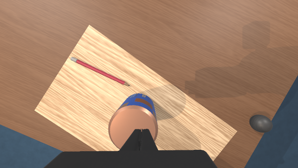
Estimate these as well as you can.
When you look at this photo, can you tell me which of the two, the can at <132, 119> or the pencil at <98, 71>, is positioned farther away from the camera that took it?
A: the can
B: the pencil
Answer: B
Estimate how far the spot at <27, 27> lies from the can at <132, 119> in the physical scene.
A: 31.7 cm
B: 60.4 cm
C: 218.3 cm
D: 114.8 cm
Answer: A
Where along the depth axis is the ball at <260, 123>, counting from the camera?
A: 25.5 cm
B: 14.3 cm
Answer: A
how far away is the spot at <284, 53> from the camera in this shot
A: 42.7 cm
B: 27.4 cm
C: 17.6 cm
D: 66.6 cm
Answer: B
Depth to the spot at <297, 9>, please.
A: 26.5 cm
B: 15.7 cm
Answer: A
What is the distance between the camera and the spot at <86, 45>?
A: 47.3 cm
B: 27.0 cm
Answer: B
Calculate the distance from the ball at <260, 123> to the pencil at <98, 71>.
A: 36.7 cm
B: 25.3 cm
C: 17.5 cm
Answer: A
